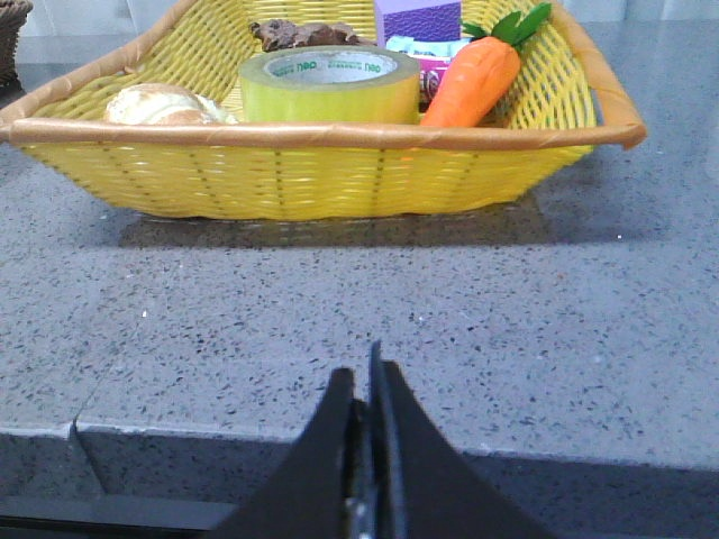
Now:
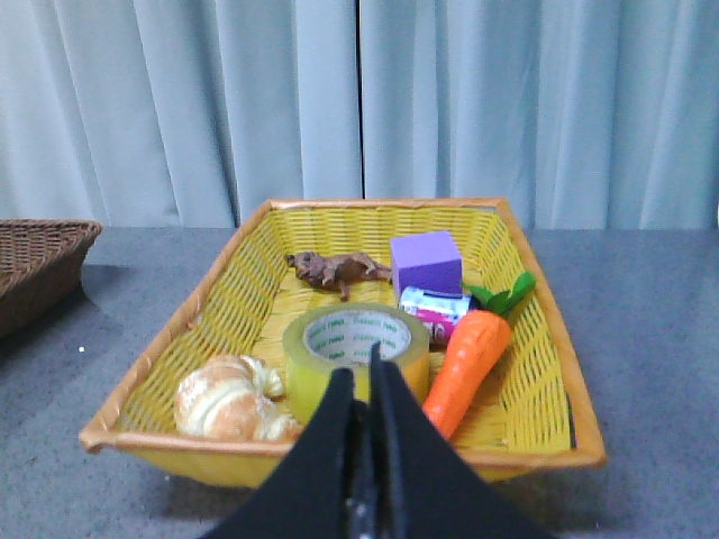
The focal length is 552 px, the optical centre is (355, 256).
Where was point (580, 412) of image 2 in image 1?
[610, 94]
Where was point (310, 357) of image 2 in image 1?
[271, 79]
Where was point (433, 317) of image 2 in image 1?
[425, 64]
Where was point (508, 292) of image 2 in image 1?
[516, 18]
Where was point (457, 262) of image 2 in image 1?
[456, 5]
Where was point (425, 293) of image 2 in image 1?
[415, 39]
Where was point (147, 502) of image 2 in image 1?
[78, 236]
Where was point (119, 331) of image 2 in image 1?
hidden
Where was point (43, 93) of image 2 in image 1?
out of view
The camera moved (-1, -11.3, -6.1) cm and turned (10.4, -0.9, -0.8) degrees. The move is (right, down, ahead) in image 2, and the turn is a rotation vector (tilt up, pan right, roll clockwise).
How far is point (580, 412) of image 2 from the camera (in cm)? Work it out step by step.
In image 1: (610, 94)
Lens distortion: small
Corrected for the turn = (610, 94) rotated by (-10.4, 0.9, 0.8) degrees = (613, 201)
Disparity in y = 201 - 412 = -211 px
Pixels from centre = 201 - 256 = -55 px
Depth = (focal length × move down - pixels from centre × move ahead) / disparity = (552 × (-11.3) - (-55) × (-6.1)) / (-211) = (-6237.6 - 335.5) / (-211) = -6573.1 / (-211) = 31.2 cm
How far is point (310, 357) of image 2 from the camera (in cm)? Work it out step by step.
In image 1: (271, 79)
Lens distortion: small
Corrected for the turn = (271, 79) rotated by (-10.4, 0.9, 0.8) degrees = (285, 184)
Disparity in y = 184 - 357 = -173 px
Pixels from centre = 184 - 256 = -72 px
Depth = (focal length × move down - pixels from centre × move ahead) / disparity = (552 × (-11.3) - (-72) × (-6.1)) / (-173) = (-6237.6 - 439.2) / (-173) = -6676.8 / (-173) = 38.6 cm
